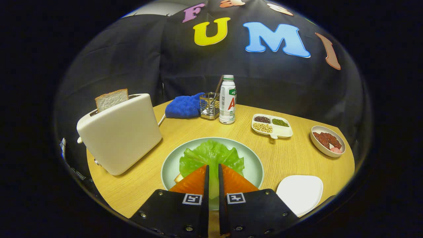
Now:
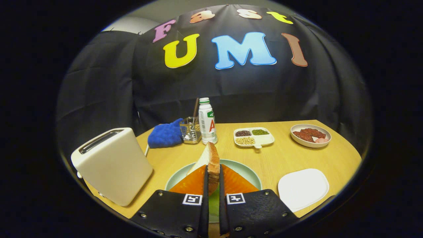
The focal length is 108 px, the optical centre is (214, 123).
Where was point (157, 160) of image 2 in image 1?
[169, 130]
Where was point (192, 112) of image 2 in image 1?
[215, 89]
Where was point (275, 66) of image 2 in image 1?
[309, 60]
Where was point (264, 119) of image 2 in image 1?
[287, 111]
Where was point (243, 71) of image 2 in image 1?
[274, 58]
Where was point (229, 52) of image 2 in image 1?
[261, 37]
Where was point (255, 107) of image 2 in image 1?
[281, 97]
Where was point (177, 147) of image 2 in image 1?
[192, 120]
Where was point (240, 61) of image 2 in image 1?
[272, 47]
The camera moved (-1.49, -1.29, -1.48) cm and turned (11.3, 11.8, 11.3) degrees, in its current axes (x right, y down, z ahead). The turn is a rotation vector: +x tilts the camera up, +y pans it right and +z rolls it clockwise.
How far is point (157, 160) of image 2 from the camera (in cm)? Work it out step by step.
Same point in image 1: (169, 130)
Lens distortion: too large to triangulate
Estimated depth ≈ 31.2 cm
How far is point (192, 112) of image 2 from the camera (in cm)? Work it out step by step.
Same point in image 1: (215, 89)
Lens distortion: too large to triangulate
Estimated depth ≈ 70.8 cm
